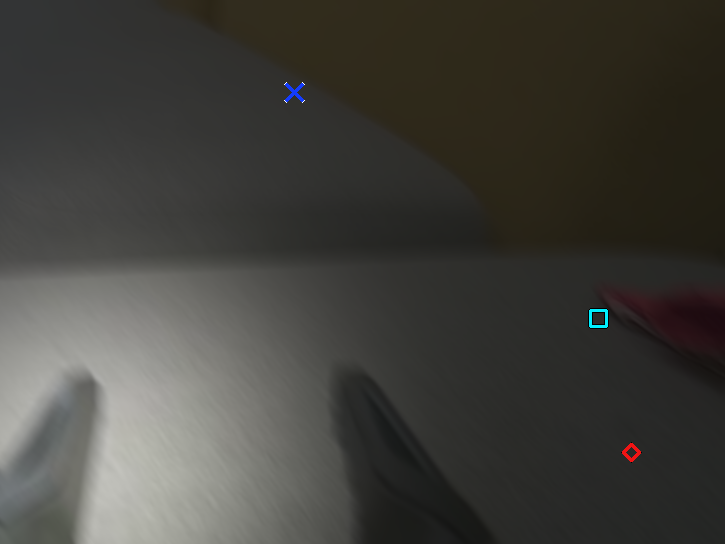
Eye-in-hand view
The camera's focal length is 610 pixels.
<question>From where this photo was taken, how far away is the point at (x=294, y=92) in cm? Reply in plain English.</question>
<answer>The camera is 87.4 centimeters from the point at (x=294, y=92).</answer>
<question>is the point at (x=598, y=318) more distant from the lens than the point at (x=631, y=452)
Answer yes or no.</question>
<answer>Yes</answer>
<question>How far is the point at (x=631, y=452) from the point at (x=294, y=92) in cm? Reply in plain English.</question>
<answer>My estimate is 71.1 centimeters.</answer>
